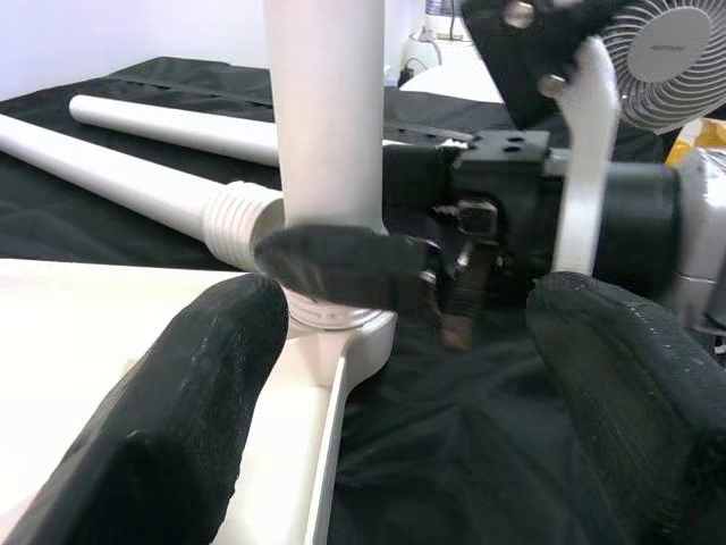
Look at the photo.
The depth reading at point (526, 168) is 13.2 cm.
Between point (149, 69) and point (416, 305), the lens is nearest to point (416, 305).
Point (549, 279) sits 9.6 cm from the camera.
